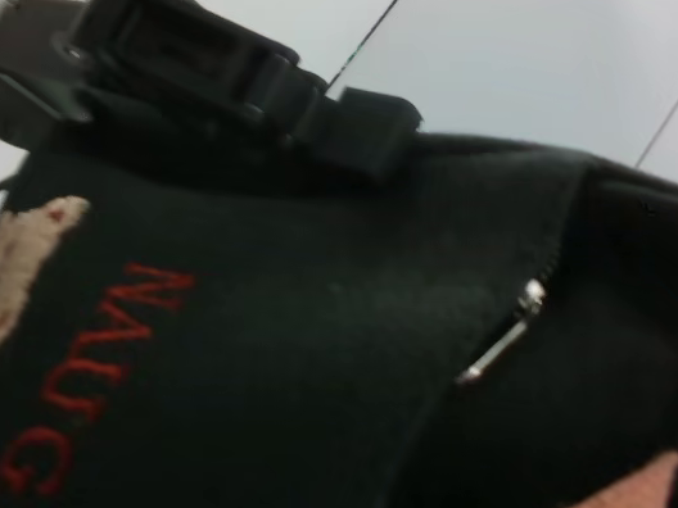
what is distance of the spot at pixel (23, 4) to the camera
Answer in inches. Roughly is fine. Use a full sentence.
From the viewpoint of this photo, the spot at pixel (23, 4) is 9 inches away.

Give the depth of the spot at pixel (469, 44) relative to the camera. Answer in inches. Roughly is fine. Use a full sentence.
The distance from the camera to the spot at pixel (469, 44) is 32 inches.

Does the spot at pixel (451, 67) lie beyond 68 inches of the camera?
Nope.

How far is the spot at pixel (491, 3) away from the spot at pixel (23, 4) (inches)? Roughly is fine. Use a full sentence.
distance from the spot at pixel (491, 3) to the spot at pixel (23, 4) is roughly 27 inches

